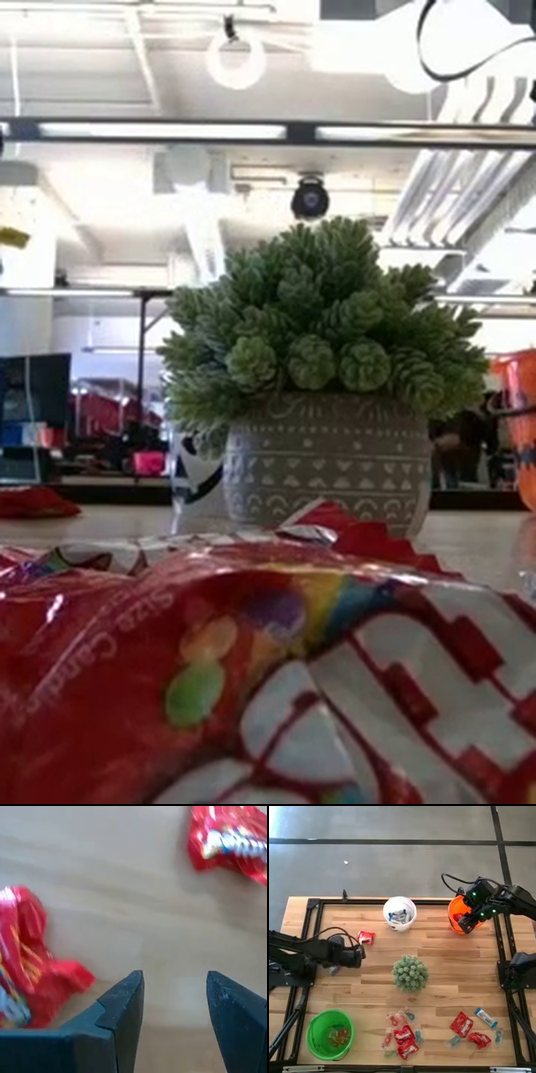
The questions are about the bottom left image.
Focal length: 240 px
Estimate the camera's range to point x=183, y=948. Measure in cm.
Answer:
17.0 cm
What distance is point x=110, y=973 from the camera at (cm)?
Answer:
16.1 cm
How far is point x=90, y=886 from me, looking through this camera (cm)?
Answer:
16.1 cm
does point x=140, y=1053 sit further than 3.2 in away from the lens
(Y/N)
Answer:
Y
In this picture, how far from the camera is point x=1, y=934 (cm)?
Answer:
13.1 cm
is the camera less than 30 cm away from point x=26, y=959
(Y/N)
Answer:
Y
